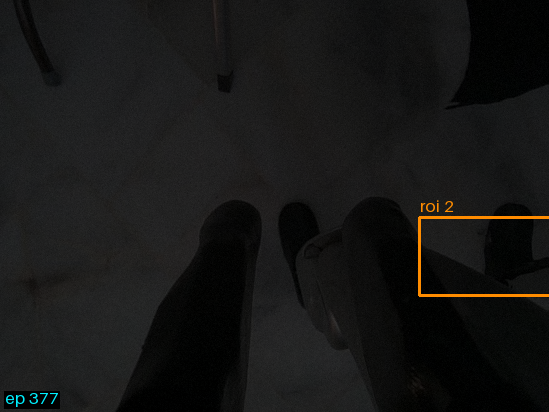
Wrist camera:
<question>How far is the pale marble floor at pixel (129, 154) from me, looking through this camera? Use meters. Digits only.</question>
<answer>0.61</answer>
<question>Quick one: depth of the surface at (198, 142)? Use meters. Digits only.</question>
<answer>0.60</answer>
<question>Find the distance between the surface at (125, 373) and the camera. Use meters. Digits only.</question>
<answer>0.63</answer>
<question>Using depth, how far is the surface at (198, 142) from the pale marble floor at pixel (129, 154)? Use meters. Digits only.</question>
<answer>0.12</answer>
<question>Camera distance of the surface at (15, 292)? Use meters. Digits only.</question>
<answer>0.64</answer>
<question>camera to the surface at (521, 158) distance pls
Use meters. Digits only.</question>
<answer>0.59</answer>
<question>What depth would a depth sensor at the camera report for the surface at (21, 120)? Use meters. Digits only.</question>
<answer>0.62</answer>
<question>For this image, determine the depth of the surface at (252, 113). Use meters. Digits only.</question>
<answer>0.60</answer>
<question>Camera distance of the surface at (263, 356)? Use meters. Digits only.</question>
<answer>0.62</answer>
